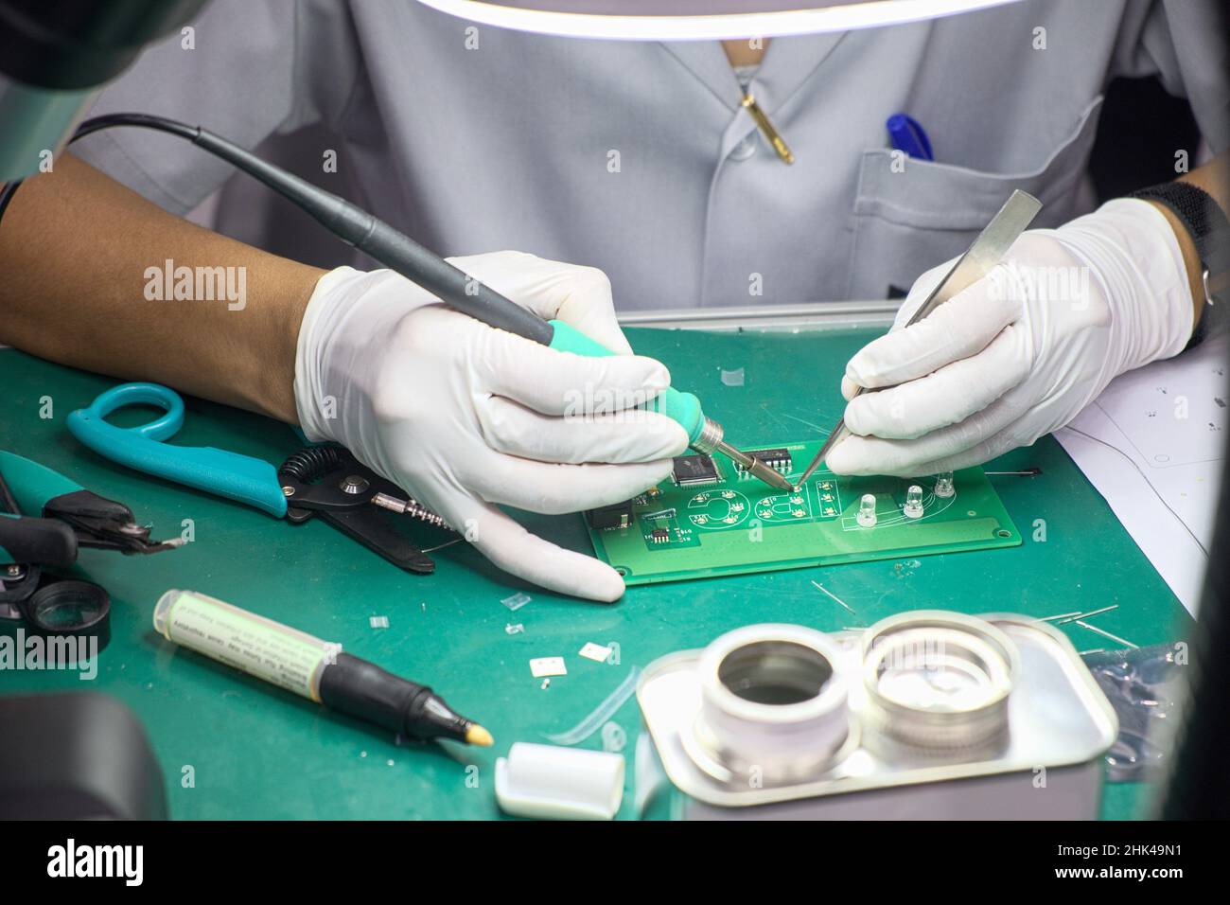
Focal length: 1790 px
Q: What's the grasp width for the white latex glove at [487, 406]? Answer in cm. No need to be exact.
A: 10 cm
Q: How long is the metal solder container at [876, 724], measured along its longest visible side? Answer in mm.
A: 147 mm
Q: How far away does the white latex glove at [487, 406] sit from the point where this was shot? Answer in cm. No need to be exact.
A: 67 cm
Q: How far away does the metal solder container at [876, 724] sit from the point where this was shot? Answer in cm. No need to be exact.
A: 57 cm
